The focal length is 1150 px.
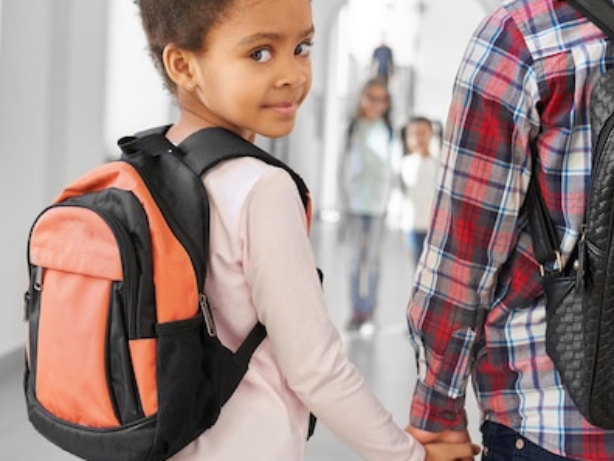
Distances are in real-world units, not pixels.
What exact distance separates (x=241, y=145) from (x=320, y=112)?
18.8 metres

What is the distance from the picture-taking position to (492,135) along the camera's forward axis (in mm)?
1369

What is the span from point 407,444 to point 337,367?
167mm

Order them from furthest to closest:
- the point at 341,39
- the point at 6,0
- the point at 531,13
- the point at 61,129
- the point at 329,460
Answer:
1. the point at 341,39
2. the point at 61,129
3. the point at 6,0
4. the point at 329,460
5. the point at 531,13

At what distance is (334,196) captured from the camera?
2423 cm

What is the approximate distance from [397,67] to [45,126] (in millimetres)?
18599

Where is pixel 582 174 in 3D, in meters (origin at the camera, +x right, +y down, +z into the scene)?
(0.32, -0.07, 1.34)

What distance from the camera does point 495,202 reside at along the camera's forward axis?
4.57 ft

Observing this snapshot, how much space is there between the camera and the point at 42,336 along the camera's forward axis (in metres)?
1.45

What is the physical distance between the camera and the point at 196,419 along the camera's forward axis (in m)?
1.37

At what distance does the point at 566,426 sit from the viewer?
53.3 inches

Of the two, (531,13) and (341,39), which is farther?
(341,39)

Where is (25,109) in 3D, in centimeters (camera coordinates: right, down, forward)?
(-151, -65, 619)

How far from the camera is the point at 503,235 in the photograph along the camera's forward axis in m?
1.41

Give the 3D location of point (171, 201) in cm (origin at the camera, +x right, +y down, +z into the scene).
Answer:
(-16, -4, 139)

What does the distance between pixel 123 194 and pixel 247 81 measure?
0.23 metres

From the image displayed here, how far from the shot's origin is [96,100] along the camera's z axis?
24.7ft

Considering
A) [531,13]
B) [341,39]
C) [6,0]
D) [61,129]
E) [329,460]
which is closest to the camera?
[531,13]

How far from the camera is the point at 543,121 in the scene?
53.6 inches

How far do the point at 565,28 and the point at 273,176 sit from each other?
39 centimetres

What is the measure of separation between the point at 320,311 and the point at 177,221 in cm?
21

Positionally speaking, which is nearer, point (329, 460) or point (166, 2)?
point (166, 2)
